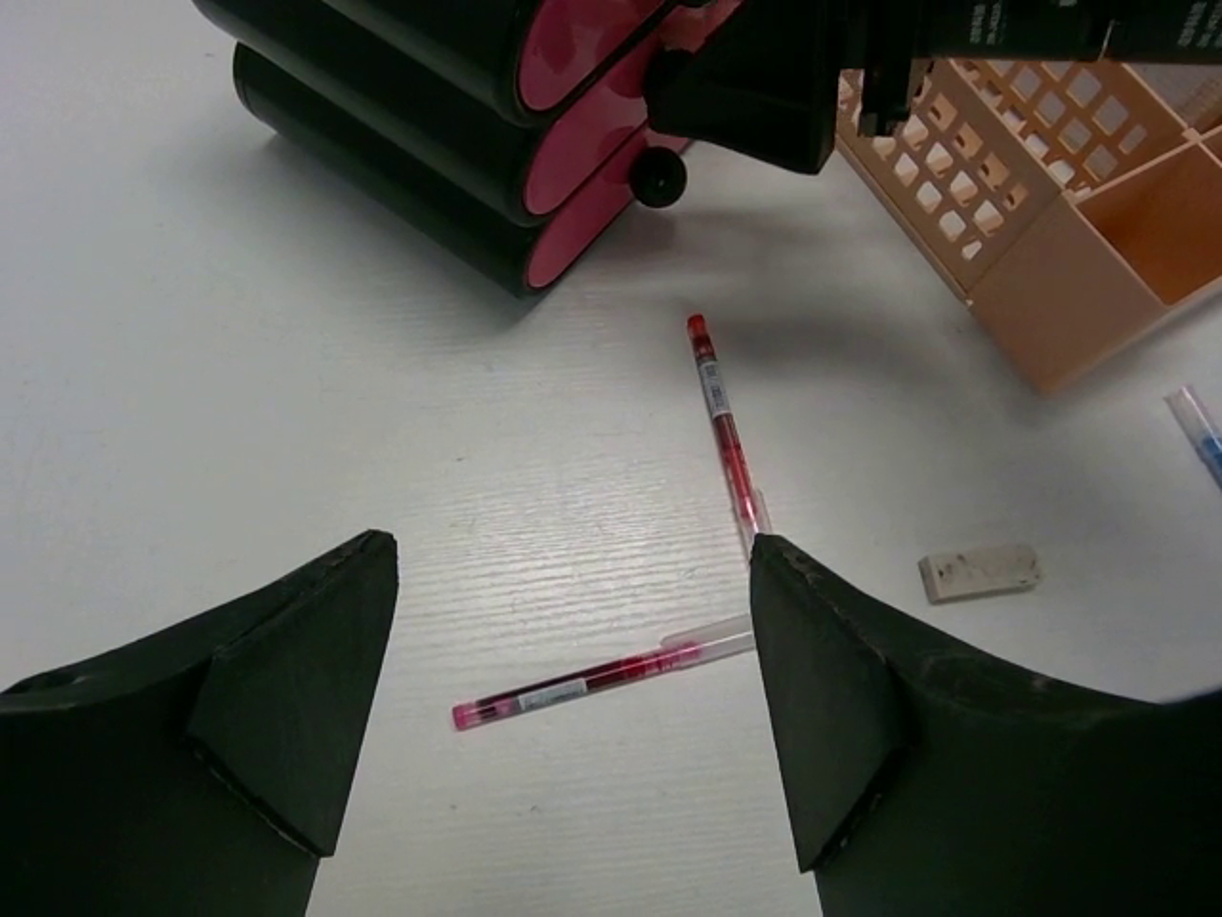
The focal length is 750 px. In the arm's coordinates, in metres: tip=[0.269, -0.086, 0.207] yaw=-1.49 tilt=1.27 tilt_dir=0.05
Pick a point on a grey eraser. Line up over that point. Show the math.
Grey eraser: at (986, 572)
Going straight down, the gripper lands at: (547, 672)
Gap right in the picture ≈ 0.205 m
Gap up in the picture ≈ 0.046 m
Picture right, in the arm's axes = (cos(yaw), sin(yaw)) = (cos(-1.49), sin(-1.49)) = (0.081, -0.997)
Picture up, in the arm's axes = (-sin(yaw), cos(yaw)) = (0.997, 0.081)
Move = gap right * picture right + gap up * picture up = 0.205 * (0.081, -0.997) + 0.046 * (0.997, 0.081) = (0.062, -0.201) m
New position = tip + move = (0.269, -0.086) + (0.062, -0.201) = (0.331, -0.287) m
Length of the move = sqrt(0.062^2 + (-0.201)^2) = 0.210 m
Lined up before the move (within 0.02 m)? 0.210 >= 0.02, so no
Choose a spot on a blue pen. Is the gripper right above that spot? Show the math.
Blue pen: at (1190, 411)
Going straight down, the gripper lands at: (547, 672)
Gap right in the picture ≈ 0.341 m
Gap up in the picture ≈ 0.138 m
Picture right, in the arm's axes = (cos(yaw), sin(yaw)) = (cos(-1.49), sin(-1.49)) = (0.081, -0.997)
Picture up, in the arm's axes = (-sin(yaw), cos(yaw)) = (0.997, 0.081)
Move = gap right * picture right + gap up * picture up = 0.341 * (0.081, -0.997) + 0.138 * (0.997, 0.081) = (0.165, -0.329) m
New position = tip + move = (0.269, -0.086) + (0.165, -0.329) = (0.434, -0.415) m
Length of the move = sqrt(0.165^2 + (-0.329)^2) = 0.368 m
Lined up (within 0.02 m)? 0.368 >= 0.02, so no
